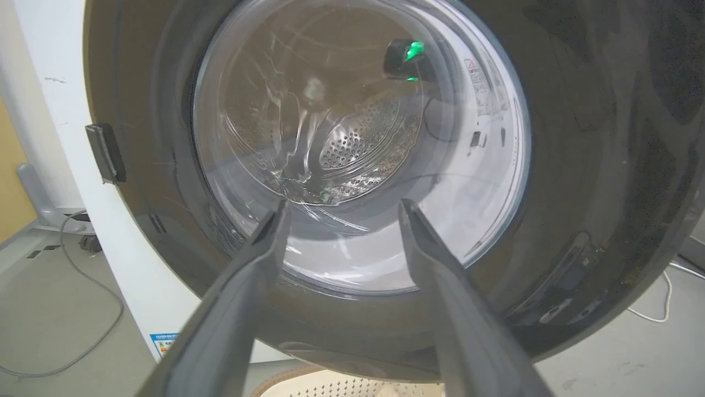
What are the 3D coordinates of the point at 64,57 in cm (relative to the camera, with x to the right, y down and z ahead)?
(-27.3, -13.0, 23.9)

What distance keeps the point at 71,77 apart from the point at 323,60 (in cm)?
25.5

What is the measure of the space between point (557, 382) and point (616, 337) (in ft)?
0.844

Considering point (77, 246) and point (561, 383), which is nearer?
point (561, 383)

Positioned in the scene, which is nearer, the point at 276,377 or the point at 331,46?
the point at 331,46

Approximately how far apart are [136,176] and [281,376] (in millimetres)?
327

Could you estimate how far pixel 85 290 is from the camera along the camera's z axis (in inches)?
25.86

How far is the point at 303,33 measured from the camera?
29.4 cm

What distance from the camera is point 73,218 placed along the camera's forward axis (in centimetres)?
80.4

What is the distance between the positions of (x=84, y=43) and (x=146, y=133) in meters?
0.089

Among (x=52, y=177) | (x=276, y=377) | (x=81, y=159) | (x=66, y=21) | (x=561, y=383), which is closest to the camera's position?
(x=66, y=21)

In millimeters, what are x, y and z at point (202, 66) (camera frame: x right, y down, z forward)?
(-154, -133, 279)

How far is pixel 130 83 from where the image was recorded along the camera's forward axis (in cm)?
24.4

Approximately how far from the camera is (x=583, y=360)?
0.588 meters

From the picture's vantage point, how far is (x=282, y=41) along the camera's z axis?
29.5 centimetres

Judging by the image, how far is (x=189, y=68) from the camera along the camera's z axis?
0.269m

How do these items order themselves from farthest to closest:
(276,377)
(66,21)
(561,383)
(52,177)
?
(52,177), (561,383), (276,377), (66,21)

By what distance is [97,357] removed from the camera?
52.0 centimetres

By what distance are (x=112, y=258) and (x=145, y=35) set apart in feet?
0.972

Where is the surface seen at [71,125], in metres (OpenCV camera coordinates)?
(-0.291, -0.070, 0.268)

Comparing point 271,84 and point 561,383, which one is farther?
point 561,383

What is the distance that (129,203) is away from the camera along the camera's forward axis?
286 millimetres

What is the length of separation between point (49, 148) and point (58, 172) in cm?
7.7
